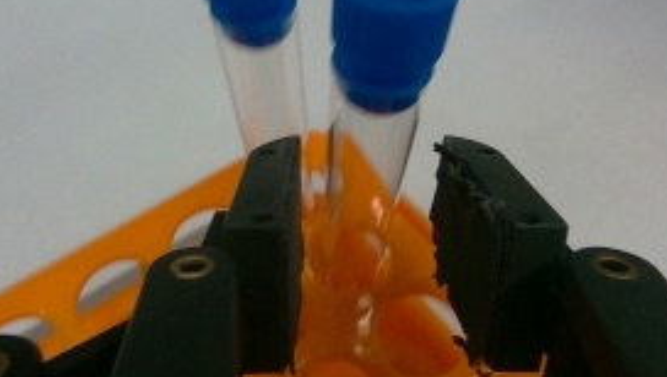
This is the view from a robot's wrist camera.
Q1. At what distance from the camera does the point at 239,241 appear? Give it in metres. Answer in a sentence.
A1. The point at 239,241 appears at a camera distance of 0.072 m.

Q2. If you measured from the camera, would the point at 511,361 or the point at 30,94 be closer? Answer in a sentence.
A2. From the camera's viewpoint, the closer of the point at 511,361 and the point at 30,94 is the point at 511,361.

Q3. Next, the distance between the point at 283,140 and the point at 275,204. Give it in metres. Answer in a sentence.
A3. Going straight from the point at 283,140 to the point at 275,204 covers 0.020 m.

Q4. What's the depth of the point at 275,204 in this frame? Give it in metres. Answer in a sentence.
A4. The point at 275,204 is at a depth of 0.077 m.

